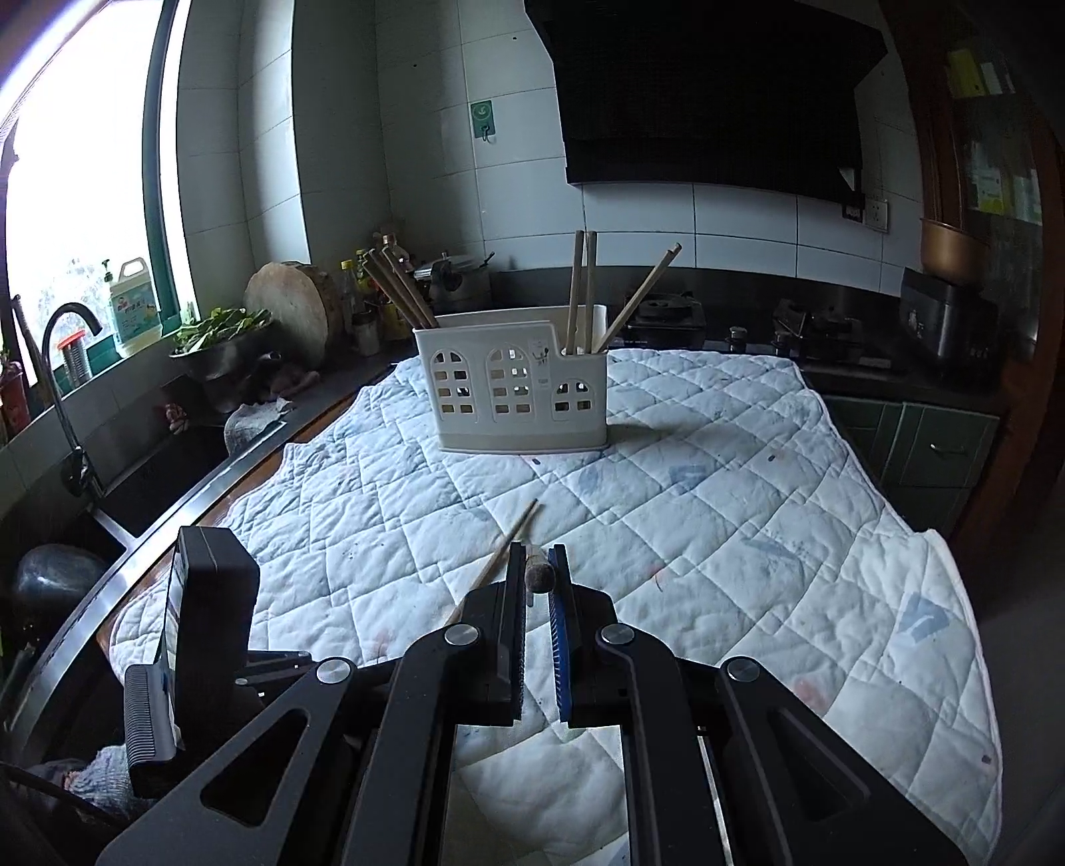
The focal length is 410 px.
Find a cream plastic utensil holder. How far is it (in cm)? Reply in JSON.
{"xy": [504, 389], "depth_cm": 40.9}
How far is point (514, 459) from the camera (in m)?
0.43
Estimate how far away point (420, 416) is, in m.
0.56
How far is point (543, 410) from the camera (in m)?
0.42
